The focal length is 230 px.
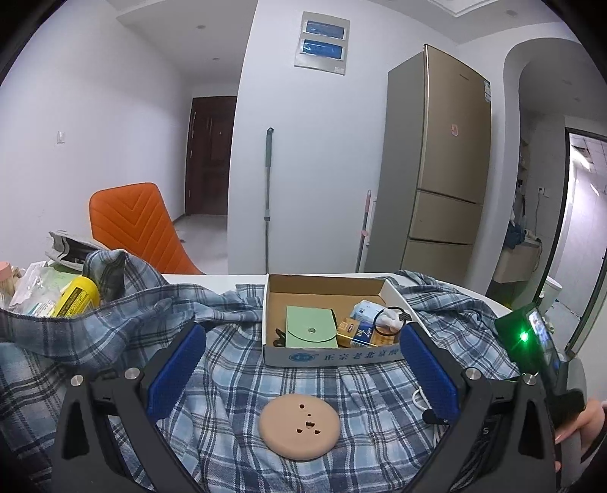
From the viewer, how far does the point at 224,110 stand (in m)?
3.239

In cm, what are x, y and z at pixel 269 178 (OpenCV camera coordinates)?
(-20.4, -46.6, 134.8)

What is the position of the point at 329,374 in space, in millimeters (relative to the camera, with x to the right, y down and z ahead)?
(33, 153, 272)

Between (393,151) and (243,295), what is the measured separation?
1240mm

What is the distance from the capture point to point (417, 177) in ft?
3.233

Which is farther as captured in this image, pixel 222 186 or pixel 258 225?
pixel 222 186

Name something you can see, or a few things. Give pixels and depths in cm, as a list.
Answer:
- green pouch [312, 327]: 31.4 cm
- plaid cloth [235, 379]: 24.5 cm
- cardboard box [334, 355]: 27.2 cm
- tan round case [299, 426]: 18.5 cm

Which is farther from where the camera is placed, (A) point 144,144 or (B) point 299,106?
(A) point 144,144

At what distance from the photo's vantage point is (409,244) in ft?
3.573

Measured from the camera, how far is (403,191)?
112.7cm

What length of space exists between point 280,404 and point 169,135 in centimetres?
360.3

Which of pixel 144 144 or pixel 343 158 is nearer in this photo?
pixel 343 158

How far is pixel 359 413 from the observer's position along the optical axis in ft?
0.702

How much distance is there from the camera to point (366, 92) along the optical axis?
1.203 metres

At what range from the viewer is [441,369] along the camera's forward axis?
6.8 centimetres

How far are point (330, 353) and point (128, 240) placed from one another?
2.558 ft

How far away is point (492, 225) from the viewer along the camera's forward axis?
1.198m

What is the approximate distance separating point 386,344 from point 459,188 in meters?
1.102
